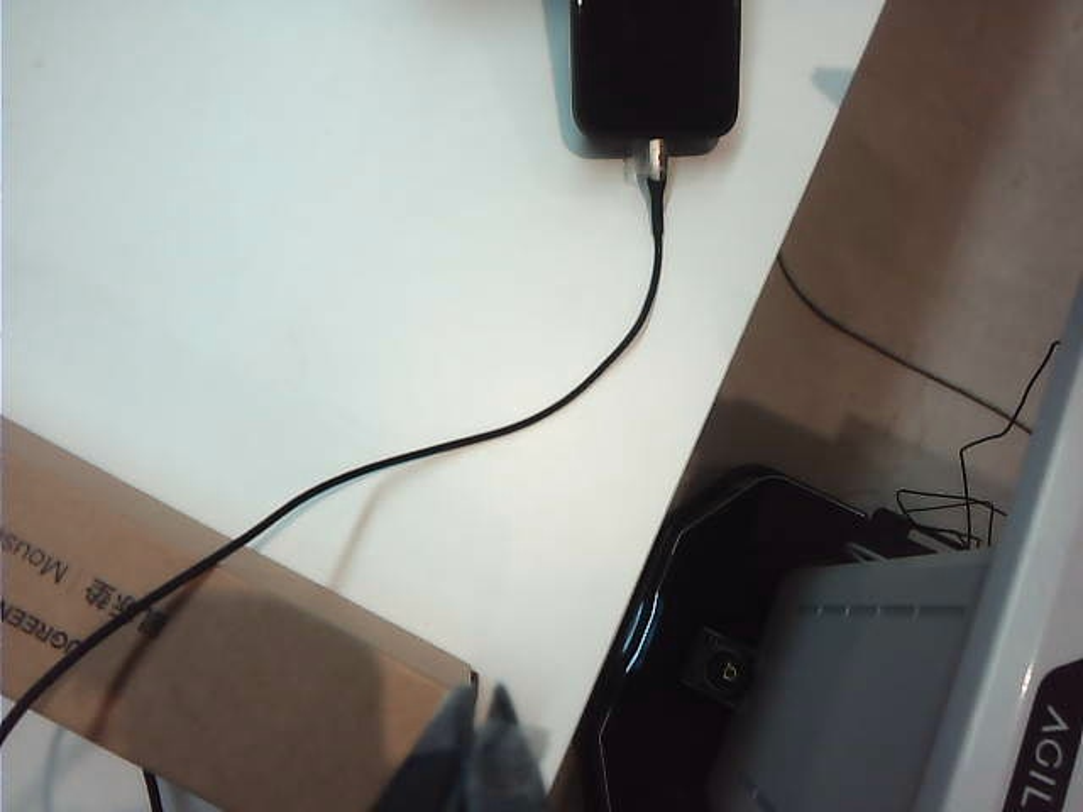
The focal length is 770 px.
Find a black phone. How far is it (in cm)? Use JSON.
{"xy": [655, 63], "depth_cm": 35.6}
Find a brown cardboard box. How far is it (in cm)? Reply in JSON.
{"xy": [273, 697], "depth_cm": 25.8}
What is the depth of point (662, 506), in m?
0.355
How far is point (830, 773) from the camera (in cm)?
63.7
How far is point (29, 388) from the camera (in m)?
0.326
